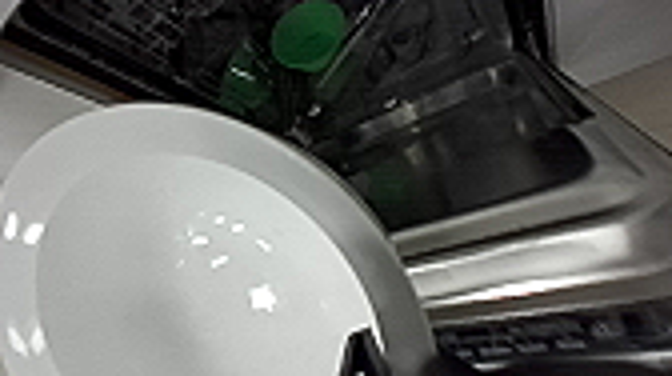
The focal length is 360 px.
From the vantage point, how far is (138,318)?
0.175 metres

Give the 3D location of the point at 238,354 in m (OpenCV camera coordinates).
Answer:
(-0.044, 0.076, 0.164)

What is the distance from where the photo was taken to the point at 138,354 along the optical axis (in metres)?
0.176

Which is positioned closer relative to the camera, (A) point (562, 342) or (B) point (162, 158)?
(B) point (162, 158)

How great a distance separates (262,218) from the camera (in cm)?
14.7

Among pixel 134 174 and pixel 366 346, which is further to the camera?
pixel 134 174

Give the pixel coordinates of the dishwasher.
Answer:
(470, 150)

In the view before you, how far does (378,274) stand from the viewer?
4.97 inches

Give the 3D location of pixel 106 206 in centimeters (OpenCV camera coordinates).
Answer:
(-10.5, 0.8, 16.5)

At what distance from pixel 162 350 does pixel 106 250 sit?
0.181ft

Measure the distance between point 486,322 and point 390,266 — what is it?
125 mm

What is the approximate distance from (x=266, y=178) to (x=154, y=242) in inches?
2.83

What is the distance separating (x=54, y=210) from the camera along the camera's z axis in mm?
169

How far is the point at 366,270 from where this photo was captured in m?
0.127

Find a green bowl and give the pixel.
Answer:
(310, 34)

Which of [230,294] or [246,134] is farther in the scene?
[230,294]

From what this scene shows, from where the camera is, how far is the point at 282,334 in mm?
155

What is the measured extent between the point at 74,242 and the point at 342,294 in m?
0.132

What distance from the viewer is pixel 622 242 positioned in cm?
17.0
